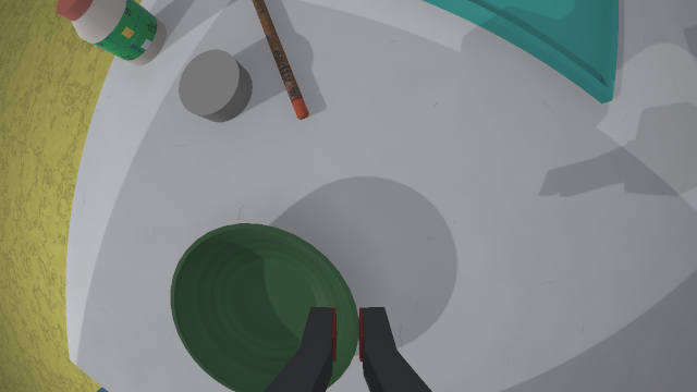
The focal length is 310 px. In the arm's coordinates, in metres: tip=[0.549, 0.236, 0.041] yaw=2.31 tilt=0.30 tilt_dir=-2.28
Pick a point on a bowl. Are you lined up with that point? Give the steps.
Bowl: pixel (256, 303)
Going straight down, the gripper lands at: (352, 268)
Offset right in the image ≈ -0.069 m
Offset up in the image ≈ -0.028 m
Image right, in the arm's axes = (cos(yaw), sin(yaw)) = (cos(2.31), sin(2.31)) = (-0.674, 0.739)
Image up, in the arm's axes = (-sin(yaw), cos(yaw)) = (-0.739, -0.674)
Move = offset right * image right + offset up * image up = -0.069 * (-0.674, 0.739) + (-0.028) * (-0.739, -0.674) = (0.067, -0.032) m
Goal = tip + move = (0.549, 0.236) + (0.067, -0.032) = (0.616, 0.204) m
Length of the move = sqrt(0.067^2 + (-0.032)^2) = 0.074 m
Lined up (within 0.02 m)? 0.074 >= 0.02, so no
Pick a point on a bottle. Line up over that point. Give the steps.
Bottle: pixel (117, 27)
Going straight down, the gripper lands at: (352, 268)
Offset right in the image ≈ -0.162 m
Offset up in the image ≈ 0.168 m
Image right, in the arm's axes = (cos(yaw), sin(yaw)) = (cos(2.31), sin(2.31)) = (-0.674, 0.739)
Image up, in the arm's axes = (-sin(yaw), cos(yaw)) = (-0.739, -0.674)
Move = offset right * image right + offset up * image up = -0.162 * (-0.674, 0.739) + 0.168 * (-0.739, -0.674) = (-0.015, -0.233) m
Goal = tip + move = (0.549, 0.236) + (-0.015, -0.233) = (0.534, 0.003) m
Length of the move = sqrt((-0.015)^2 + (-0.233)^2) = 0.233 m
Lined up before the move (within 0.02 m)? 0.233 >= 0.02, so no
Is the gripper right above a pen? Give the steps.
Pen: pixel (281, 60)
Going straight down, the gripper lands at: (352, 268)
Offset right in the image ≈ -0.049 m
Offset up in the image ≈ 0.142 m
Image right, in the arm's axes = (cos(yaw), sin(yaw)) = (cos(2.31), sin(2.31)) = (-0.674, 0.739)
Image up, in the arm's axes = (-sin(yaw), cos(yaw)) = (-0.739, -0.674)
Move = offset right * image right + offset up * image up = -0.049 * (-0.674, 0.739) + 0.142 * (-0.739, -0.674) = (-0.072, -0.132) m
Goal = tip + move = (0.549, 0.236) + (-0.072, -0.132) = (0.477, 0.104) m
Length of the move = sqrt((-0.072)^2 + (-0.132)^2) = 0.150 m
Lined up (within 0.02 m)? 0.150 >= 0.02, so no
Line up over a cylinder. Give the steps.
Cylinder: pixel (215, 86)
Going straight down, the gripper lands at: (352, 268)
Offset right in the image ≈ -0.088 m
Offset up in the image ≈ 0.121 m
Image right, in the arm's axes = (cos(yaw), sin(yaw)) = (cos(2.31), sin(2.31)) = (-0.674, 0.739)
Image up, in the arm's axes = (-sin(yaw), cos(yaw)) = (-0.739, -0.674)
Move = offset right * image right + offset up * image up = -0.088 * (-0.674, 0.739) + 0.121 * (-0.739, -0.674) = (-0.030, -0.147) m
Goal = tip + move = (0.549, 0.236) + (-0.030, -0.147) = (0.519, 0.089) m
Length of the move = sqrt((-0.030)^2 + (-0.147)^2) = 0.150 m
Lined up before the move (within 0.02 m)? 0.150 >= 0.02, so no
